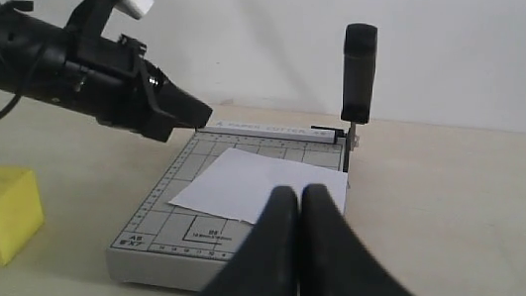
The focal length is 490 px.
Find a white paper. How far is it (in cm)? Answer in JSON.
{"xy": [234, 188], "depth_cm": 46.8}
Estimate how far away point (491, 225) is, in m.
0.486
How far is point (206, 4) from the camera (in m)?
0.686
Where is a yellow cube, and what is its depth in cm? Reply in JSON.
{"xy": [13, 203], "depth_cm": 42.7}
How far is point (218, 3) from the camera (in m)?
0.682
